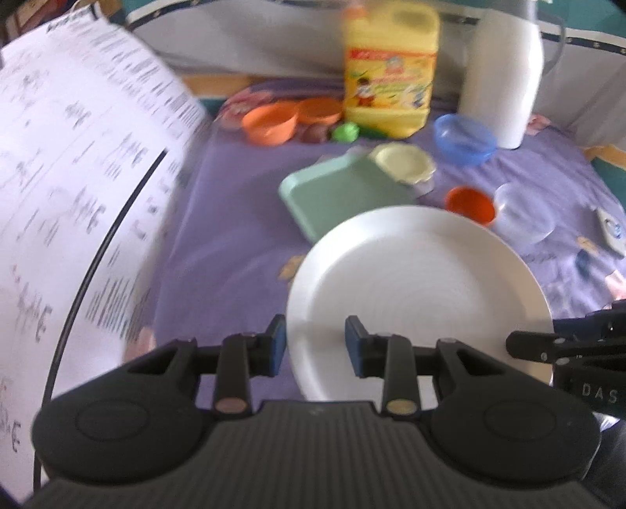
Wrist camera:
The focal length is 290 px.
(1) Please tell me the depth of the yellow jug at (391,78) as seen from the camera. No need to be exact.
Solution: It's about 0.39 m away.
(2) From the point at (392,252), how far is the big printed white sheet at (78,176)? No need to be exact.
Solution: approx 0.40 m
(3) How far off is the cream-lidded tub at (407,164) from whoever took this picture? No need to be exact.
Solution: Somewhere near 0.40 m.
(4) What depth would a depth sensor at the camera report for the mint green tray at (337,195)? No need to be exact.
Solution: It's about 0.37 m away.
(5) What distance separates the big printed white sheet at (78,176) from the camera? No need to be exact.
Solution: That's 0.29 m.
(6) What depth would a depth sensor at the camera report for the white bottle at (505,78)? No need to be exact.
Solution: I'd estimate 0.34 m.
